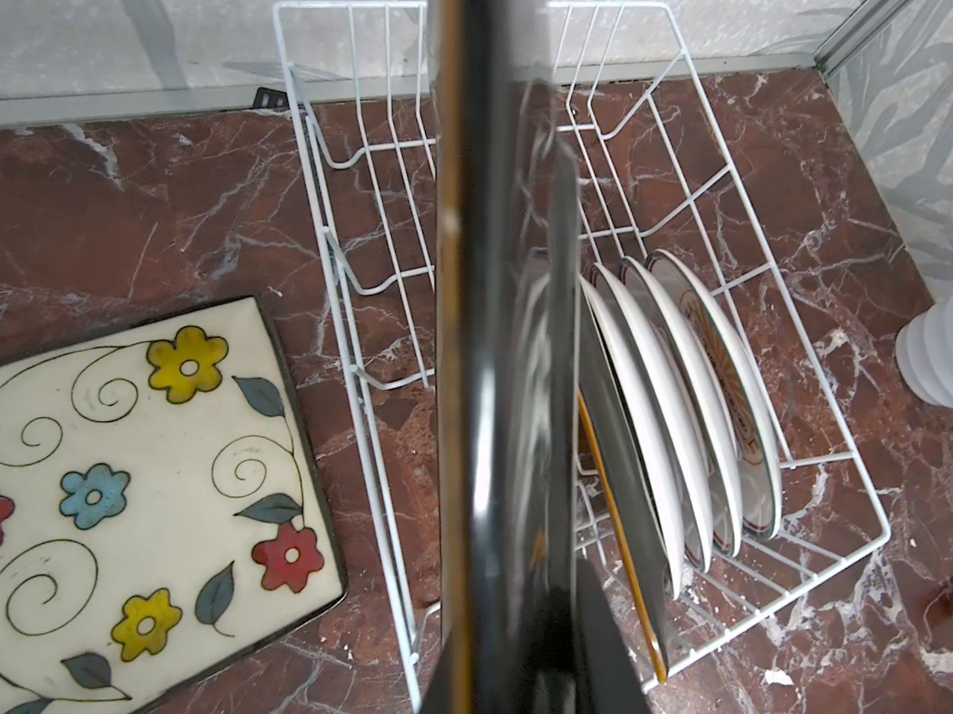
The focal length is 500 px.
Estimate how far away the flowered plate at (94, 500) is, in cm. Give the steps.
Physical span ≈ 20.8 cm
Opposite edges: (39, 355), (141, 708)
Span in pixels = √((141 - 39)² + (708 - 355)²) = 367 px
Depth = focal length × physical span / span in pixels = 500 × 20.8 / 367 = 28.3 cm
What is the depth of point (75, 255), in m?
0.360
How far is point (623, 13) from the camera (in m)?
0.544
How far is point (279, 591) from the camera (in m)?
0.321
